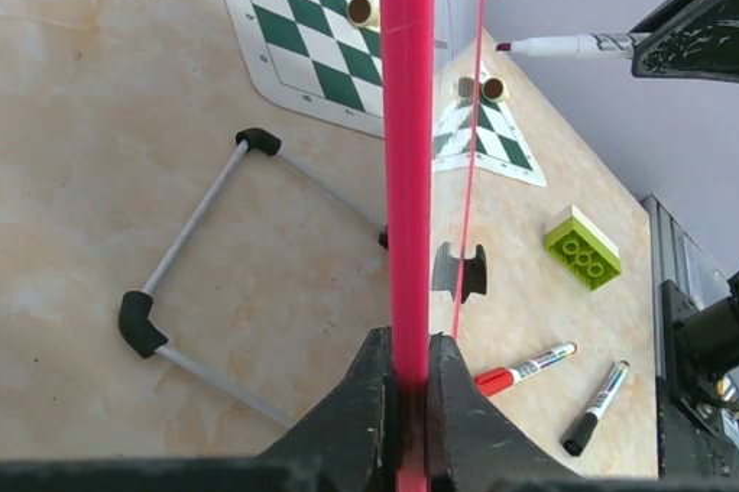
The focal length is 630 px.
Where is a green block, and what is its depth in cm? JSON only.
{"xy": [582, 248], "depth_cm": 53.5}
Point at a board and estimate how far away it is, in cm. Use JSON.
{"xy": [313, 55], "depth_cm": 43.5}
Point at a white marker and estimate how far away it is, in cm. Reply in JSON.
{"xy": [602, 44], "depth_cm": 27.1}
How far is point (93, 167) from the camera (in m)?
0.26
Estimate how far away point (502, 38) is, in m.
0.82
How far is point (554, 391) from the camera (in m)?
0.42
